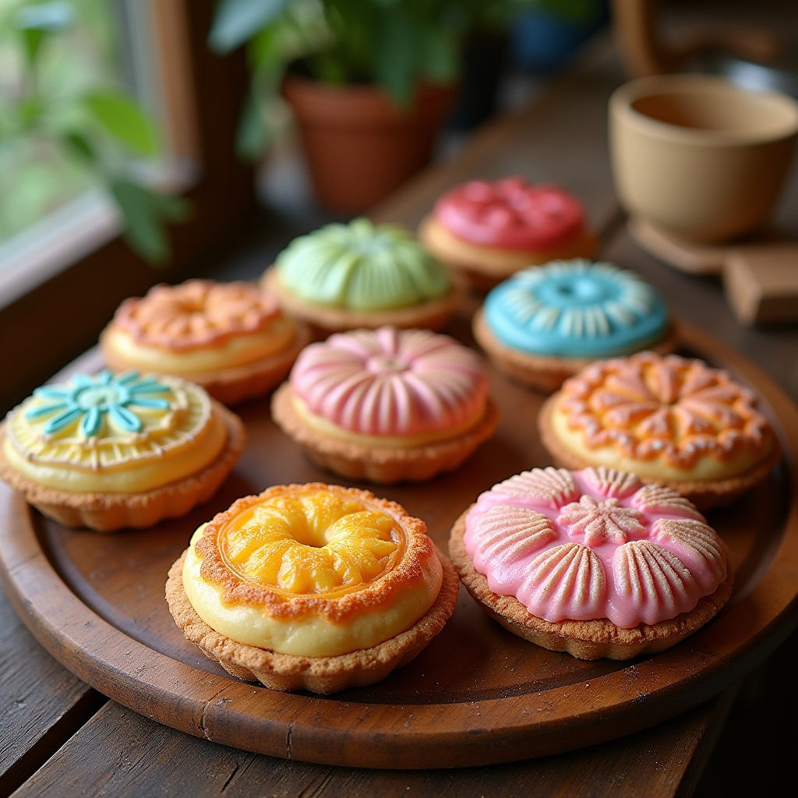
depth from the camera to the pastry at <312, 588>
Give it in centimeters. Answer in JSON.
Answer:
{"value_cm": 41.1}
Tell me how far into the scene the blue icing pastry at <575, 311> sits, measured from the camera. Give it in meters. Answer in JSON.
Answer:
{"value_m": 0.548}
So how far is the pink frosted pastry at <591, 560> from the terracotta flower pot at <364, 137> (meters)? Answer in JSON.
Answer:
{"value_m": 0.535}
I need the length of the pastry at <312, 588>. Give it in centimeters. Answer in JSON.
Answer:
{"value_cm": 8.3}
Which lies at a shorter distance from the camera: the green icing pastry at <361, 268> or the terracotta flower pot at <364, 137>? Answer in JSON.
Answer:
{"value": "green icing pastry"}
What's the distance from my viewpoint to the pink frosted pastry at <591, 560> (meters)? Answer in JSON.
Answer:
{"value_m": 0.421}
